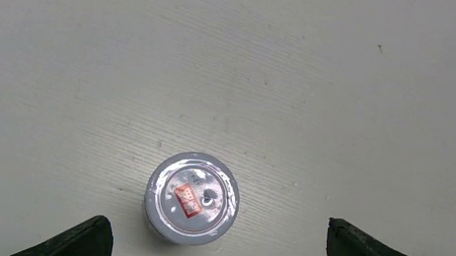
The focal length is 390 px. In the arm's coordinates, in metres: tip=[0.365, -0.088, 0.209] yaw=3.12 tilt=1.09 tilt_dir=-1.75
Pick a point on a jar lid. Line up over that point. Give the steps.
Jar lid: at (191, 198)
Going straight down, the gripper lands at: (178, 237)
Error right in the image: about 0.007 m
Error up in the image: about 0.025 m
Image right, in the arm's axes = (cos(yaw), sin(yaw)) = (cos(3.12), sin(3.12)) = (-1.000, 0.022)
Image up, in the arm's axes = (-sin(yaw), cos(yaw)) = (-0.022, -1.000)
Move = error right * image right + error up * image up = 0.007 * (-1.000, 0.022) + 0.025 * (-0.022, -1.000) = (-0.008, -0.025) m
Goal = tip + move = (0.365, -0.088) + (-0.008, -0.025) = (0.357, -0.113) m
Distance to move = sqrt((-0.008)^2 + (-0.025)^2) = 0.026 m
Already lined up (within 0.02 m)? 0.026 >= 0.02, so no
